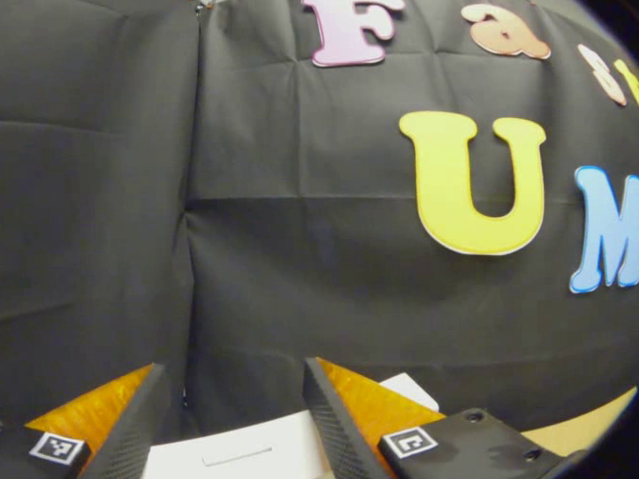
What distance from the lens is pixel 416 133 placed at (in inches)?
22.77

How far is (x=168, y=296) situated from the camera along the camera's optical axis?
0.660 meters

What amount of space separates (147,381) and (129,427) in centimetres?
4.0

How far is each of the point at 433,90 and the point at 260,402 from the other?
927mm

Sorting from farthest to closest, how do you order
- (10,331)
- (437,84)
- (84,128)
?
1. (437,84)
2. (84,128)
3. (10,331)

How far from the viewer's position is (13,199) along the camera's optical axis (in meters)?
0.310

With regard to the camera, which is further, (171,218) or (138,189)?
(171,218)

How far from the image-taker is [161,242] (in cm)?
64.0

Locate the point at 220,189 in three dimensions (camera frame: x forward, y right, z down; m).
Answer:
(0.680, -0.231, -0.137)

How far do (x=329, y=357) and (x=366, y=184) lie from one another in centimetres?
42.3

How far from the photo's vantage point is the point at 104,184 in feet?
1.614

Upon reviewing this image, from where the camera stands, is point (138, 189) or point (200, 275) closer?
point (138, 189)

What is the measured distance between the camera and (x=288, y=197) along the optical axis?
64.5 cm

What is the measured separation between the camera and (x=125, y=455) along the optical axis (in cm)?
5.8

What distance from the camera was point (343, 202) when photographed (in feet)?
2.035

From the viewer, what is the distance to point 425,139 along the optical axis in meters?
0.574

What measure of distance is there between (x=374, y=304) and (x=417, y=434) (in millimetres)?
547

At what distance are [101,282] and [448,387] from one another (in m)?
0.807

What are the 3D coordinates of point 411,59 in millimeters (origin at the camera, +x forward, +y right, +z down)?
(581, 255, -467)

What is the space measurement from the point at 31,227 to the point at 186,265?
1.345 feet

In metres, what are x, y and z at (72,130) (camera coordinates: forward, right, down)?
(0.407, -0.460, -0.248)

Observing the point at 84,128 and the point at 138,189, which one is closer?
the point at 84,128

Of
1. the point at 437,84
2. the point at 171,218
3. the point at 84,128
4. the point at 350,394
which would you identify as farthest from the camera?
the point at 171,218
